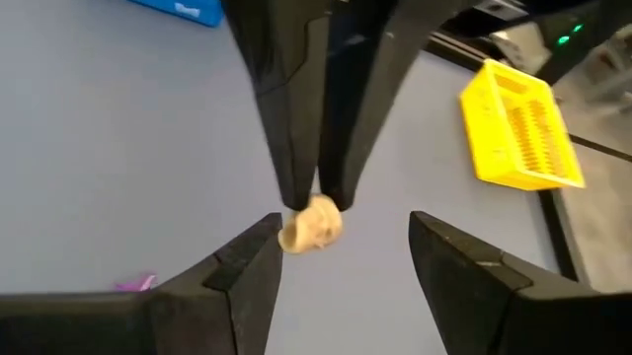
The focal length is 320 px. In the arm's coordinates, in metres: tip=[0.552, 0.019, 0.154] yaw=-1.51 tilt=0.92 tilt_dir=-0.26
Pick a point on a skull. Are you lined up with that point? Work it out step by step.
Skull: at (311, 225)
Spot straight below the gripper: (251, 293)
Offset right in the picture ≈ -0.018 m (as if seen from straight overhead; perspective puts the point's pixel right of the landing spot)
Offset up in the picture ≈ -0.004 m
Picture right, in the arm's axes = (cos(yaw), sin(yaw)) = (cos(-1.51), sin(-1.51)) = (0.061, -0.998)
Picture up, in the arm's axes = (-sin(yaw), cos(yaw)) = (0.998, 0.061)
Move = offset right · picture right + offset up · picture up = -0.018 · (0.061, -0.998) + (-0.004) · (0.998, 0.061) = (-0.005, 0.018) m
Goal = tip + move = (0.552, 0.019) + (-0.005, 0.018) = (0.547, 0.037) m
Distance to move = √((-0.005)² + 0.018²) = 0.019 m
Lined up (within 0.02 m)? 0.019 < 0.02, so yes
